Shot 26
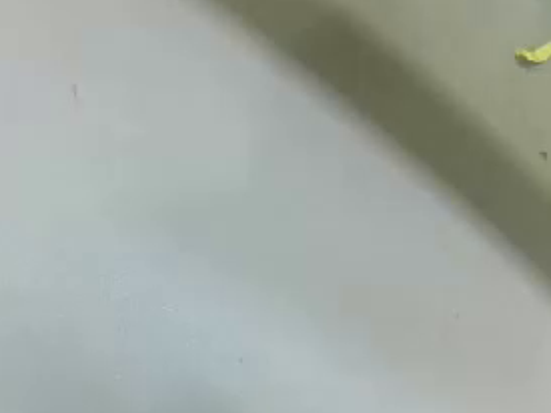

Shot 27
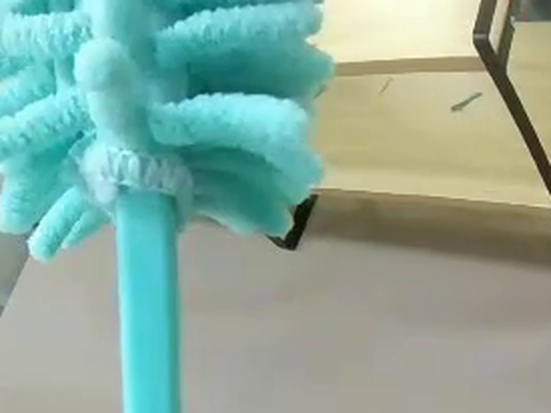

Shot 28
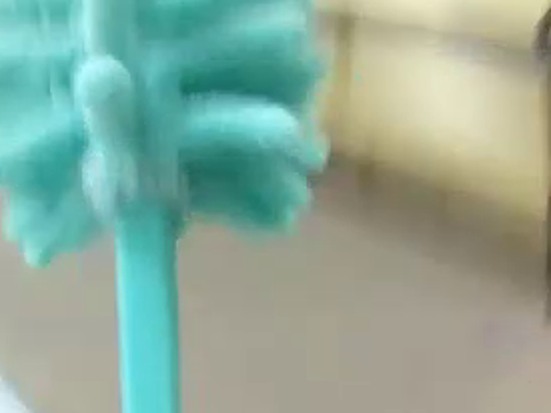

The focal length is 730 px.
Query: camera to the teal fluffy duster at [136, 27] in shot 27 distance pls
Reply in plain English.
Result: That's 11.2 cm.
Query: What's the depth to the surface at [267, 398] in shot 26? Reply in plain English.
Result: Close to 24.9 cm.
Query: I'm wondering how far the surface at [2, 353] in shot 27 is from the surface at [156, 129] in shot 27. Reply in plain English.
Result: Straight line: 119.2 cm.
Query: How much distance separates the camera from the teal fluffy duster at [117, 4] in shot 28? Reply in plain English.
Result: It's about 10.4 cm away.
